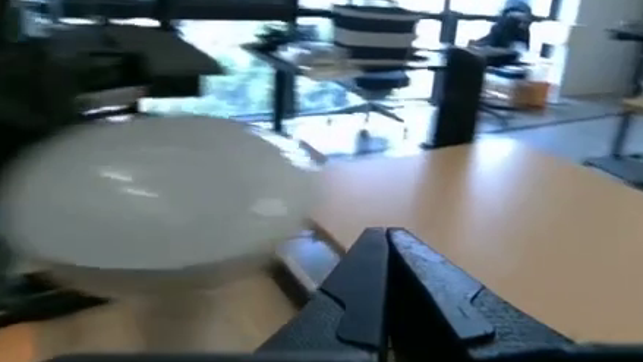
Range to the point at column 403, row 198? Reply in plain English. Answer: The point at column 403, row 198 sits about 88.6 cm away.
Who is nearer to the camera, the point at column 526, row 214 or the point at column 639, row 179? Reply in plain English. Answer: Pretty sure it's the point at column 526, row 214.
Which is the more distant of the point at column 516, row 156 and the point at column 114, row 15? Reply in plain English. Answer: It would be the point at column 114, row 15.
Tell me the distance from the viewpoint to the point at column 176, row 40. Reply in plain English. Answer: Around 114.1 cm.
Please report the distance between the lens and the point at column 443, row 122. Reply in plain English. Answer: I'd say 125.8 cm.
